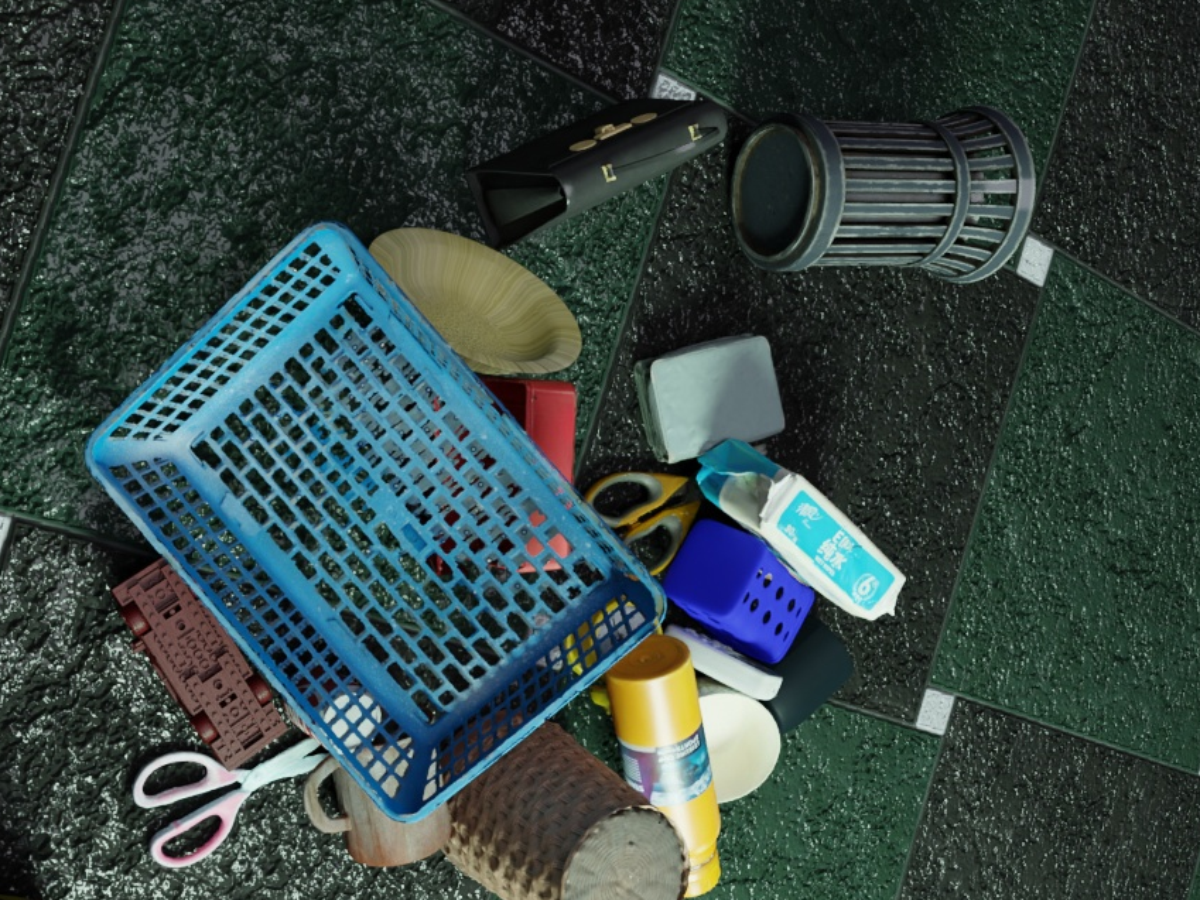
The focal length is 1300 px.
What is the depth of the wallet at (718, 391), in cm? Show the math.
Opposite edges: (641, 414), (776, 379)
Actual size across the view ≈ 12.8 cm
Size in the image = √((776 - 641)² + (414 - 379)²) = 139 px
Distance from the camera = focal length × actual size / size in the image = 1300 × 12.8 / 139 = 119.7 cm
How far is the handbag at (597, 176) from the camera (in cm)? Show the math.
Opposite edges: (479, 214), (717, 104)
Actual size across the view ≈ 21.2 cm
Size in the image = √((717 - 479)² + (214 - 104)²) = 262 px
Distance from the camera = focal length × actual size / size in the image = 1300 × 21.2 / 262 = 105.2 cm
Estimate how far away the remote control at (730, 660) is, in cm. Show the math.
Opposite edges: (665, 633), (777, 694)
Actual size across the view ≈ 11.6 cm
Size in the image = √((777 - 665)² + (694 - 633)²) = 128 px
Distance from the camera = focal length × actual size / size in the image = 1300 × 11.6 / 128 = 117.8 cm
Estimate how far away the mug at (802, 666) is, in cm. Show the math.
Opposite edges: (839, 636), (770, 713)
Actual size across the view ≈ 9.9 cm
Size in the image = √((839 - 770)² + (713 - 636)²) = 103 px
Distance from the camera = focal length × actual size / size in the image = 1300 × 9.9 / 103 = 125.0 cm
